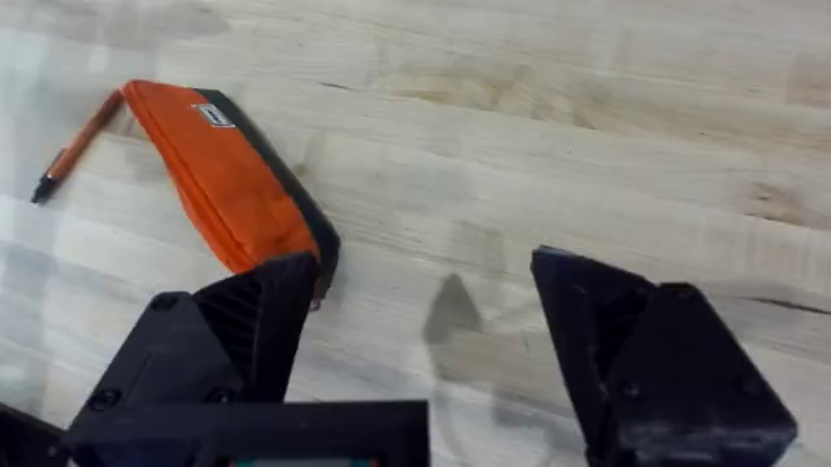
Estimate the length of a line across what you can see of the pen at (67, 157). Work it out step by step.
Real size: about 14.6 cm
Edges: (33, 201), (120, 91)
Size in the image = sqrt((120 - 33)^2 + (201 - 91)^2) = 140 px
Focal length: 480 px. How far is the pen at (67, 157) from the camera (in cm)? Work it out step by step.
Distance = focal length * real size / size in the image = 480 * 14.6 / 140 = 50.1 cm
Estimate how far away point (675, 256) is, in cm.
35.8
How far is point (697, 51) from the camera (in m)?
0.377
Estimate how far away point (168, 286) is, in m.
0.450
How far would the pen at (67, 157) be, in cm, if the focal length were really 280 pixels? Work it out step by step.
Distance = focal length * real size / size in the image = 280 * 14.6 / 140 = 29.2 cm
